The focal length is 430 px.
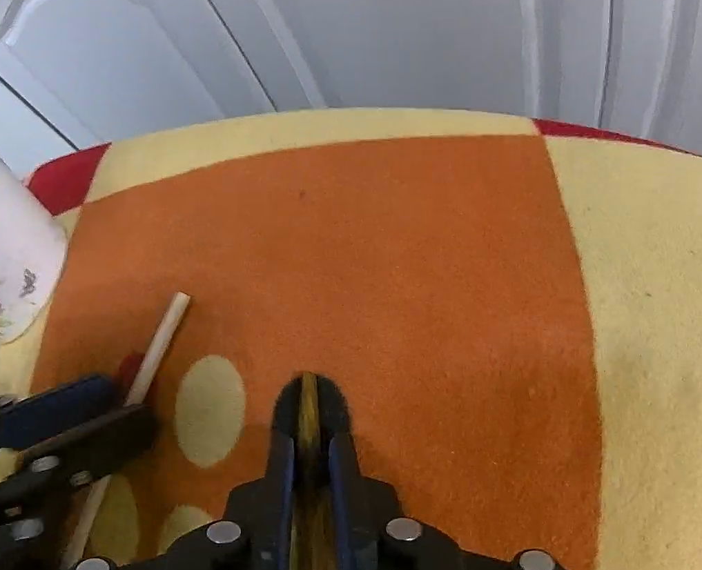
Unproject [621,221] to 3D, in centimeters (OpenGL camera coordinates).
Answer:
(9.7, 2.5, -12.9)

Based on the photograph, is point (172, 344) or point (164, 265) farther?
point (164, 265)

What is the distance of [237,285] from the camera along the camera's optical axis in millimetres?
161

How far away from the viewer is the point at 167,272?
17.6 centimetres

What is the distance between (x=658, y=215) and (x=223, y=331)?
17.0cm

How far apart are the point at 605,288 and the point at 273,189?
0.136 m

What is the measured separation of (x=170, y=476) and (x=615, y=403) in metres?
0.149

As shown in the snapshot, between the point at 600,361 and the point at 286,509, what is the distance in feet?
0.322

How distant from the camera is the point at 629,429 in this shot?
0.099 m

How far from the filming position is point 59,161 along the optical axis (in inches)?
11.41

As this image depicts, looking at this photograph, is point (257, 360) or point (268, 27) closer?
point (257, 360)

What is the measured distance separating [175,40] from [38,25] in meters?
0.232

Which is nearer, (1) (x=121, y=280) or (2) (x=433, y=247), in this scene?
(2) (x=433, y=247)

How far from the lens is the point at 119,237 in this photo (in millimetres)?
203

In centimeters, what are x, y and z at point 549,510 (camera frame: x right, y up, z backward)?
(5.7, -5.9, -9.6)

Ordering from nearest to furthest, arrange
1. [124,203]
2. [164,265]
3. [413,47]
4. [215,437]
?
[215,437], [164,265], [124,203], [413,47]

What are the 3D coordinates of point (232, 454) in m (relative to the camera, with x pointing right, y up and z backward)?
(-0.039, -0.056, -0.129)

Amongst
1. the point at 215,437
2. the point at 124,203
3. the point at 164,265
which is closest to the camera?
the point at 215,437

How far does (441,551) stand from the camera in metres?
0.066

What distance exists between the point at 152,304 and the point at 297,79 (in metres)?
0.448

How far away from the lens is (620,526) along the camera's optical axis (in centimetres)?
8.7

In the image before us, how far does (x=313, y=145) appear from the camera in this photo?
18.7 cm

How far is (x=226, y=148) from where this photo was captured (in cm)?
20.7
